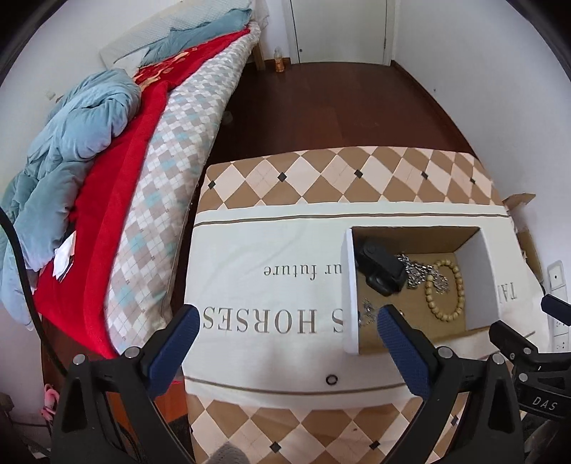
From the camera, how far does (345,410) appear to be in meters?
0.19

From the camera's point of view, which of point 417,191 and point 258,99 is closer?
point 417,191

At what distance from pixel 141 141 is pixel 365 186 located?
474 millimetres

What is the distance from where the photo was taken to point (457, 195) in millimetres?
284

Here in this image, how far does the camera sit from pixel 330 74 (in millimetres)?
1326

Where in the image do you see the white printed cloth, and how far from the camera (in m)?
[271, 286], 0.266 m

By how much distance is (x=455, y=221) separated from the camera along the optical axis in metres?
0.27

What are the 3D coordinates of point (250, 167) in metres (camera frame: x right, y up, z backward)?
(-0.061, 0.125, -0.351)

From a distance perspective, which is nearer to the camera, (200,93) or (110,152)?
(110,152)

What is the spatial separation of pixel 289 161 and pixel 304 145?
2.367 ft

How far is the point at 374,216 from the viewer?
287mm

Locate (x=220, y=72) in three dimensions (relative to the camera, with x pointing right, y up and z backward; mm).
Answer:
(-244, 619, -597)

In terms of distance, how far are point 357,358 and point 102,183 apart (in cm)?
56.2

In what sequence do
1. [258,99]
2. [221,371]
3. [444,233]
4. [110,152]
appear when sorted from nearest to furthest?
[444,233]
[221,371]
[110,152]
[258,99]

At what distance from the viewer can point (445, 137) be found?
37.02 inches

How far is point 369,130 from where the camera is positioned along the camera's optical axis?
98.9 cm

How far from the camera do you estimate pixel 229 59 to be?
2.157 feet

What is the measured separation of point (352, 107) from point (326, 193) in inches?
44.18
